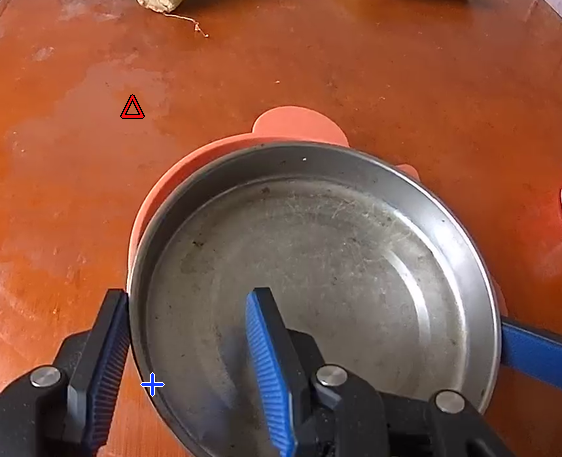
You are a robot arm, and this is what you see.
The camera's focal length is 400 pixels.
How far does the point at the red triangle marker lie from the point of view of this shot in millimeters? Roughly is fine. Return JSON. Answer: {"answer_mm": 235}
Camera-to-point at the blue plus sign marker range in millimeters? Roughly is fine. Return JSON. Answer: {"answer_mm": 108}
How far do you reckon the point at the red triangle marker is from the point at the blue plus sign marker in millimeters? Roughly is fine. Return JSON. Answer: {"answer_mm": 187}
